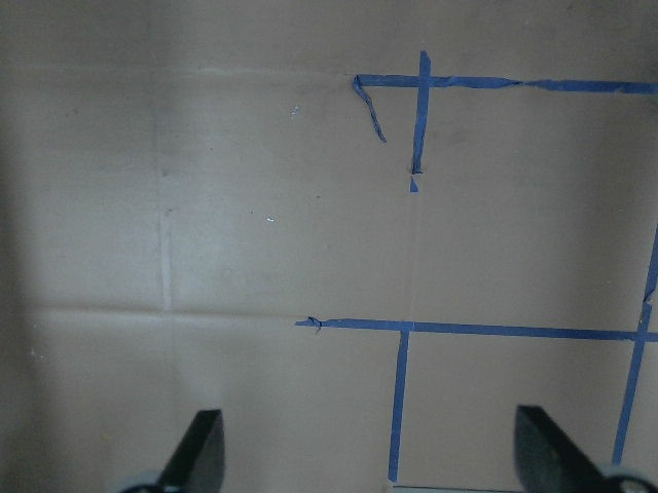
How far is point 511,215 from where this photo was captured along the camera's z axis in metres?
0.462

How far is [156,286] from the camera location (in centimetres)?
49.3

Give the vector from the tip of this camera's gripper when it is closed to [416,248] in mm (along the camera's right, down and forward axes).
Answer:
(73, -56, 313)

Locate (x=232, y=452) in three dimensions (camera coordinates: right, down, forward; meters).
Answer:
(-0.110, 0.231, 0.535)

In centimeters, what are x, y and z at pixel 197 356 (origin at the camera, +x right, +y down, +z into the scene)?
(-14.2, 11.8, 51.0)

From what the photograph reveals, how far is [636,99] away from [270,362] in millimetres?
435

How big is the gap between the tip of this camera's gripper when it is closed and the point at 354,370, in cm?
35.4

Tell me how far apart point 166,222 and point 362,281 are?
205 millimetres

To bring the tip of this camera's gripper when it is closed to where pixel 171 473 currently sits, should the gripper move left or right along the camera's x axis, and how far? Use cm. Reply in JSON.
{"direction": "left", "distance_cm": 4.9}

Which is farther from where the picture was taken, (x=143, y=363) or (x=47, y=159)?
(x=143, y=363)

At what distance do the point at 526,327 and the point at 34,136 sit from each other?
52.3cm

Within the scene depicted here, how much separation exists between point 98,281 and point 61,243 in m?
0.053

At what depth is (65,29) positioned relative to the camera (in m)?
0.438

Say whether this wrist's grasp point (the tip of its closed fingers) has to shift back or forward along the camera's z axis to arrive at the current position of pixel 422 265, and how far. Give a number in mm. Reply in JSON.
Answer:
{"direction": "forward", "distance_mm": 317}

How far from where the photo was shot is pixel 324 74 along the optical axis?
17.29 inches

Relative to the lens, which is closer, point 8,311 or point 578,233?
point 578,233

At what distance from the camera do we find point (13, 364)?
1.706 feet

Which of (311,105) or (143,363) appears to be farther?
(143,363)

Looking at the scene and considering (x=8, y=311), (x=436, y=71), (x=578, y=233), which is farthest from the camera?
(x=8, y=311)

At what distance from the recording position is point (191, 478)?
0.114 meters

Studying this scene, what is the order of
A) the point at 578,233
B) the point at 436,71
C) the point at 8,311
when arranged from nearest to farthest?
the point at 436,71 → the point at 578,233 → the point at 8,311

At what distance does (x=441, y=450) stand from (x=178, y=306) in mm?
324

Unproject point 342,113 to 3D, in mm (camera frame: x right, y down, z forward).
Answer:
(11, -124, 447)

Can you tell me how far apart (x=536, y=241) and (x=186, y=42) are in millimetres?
380

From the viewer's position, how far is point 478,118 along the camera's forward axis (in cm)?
44.3

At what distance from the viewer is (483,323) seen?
488mm

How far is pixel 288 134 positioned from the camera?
1.486 ft
